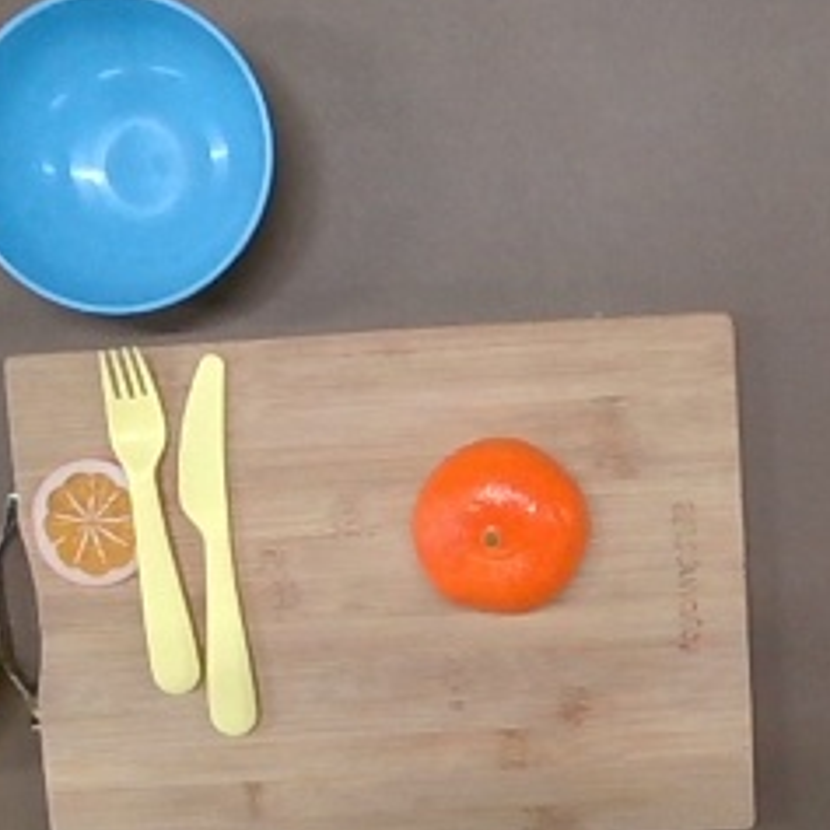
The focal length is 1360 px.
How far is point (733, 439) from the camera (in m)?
0.607
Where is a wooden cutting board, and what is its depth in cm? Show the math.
Location: (432, 719)
Endpoints: (39, 607), (742, 571)
Span in pixels = √((742 - 39)² + (607 - 571)²) = 704 px
Real span ≈ 32.1 cm
Depth = focal length · real span / span in pixels = 1360 · 32.1 / 704 = 62.0 cm
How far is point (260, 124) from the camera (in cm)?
56.7
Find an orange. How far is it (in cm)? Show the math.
Location: (502, 516)
Endpoints: (415, 525), (590, 525)
Span in pixels = 590 - 415 = 175 px
Real span ≈ 7.3 cm
Depth = focal length · real span / span in pixels = 1360 · 7.3 / 175 = 56.7 cm
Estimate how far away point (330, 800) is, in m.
0.628
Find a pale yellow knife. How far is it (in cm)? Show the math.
Location: (229, 674)
Endpoints: (196, 366), (232, 732)
Span in pixels = √((232 - 196)² + (732 - 366)²) = 368 px
Real span ≈ 16.8 cm
Depth = focal length · real span / span in pixels = 1360 · 16.8 / 368 = 62.1 cm
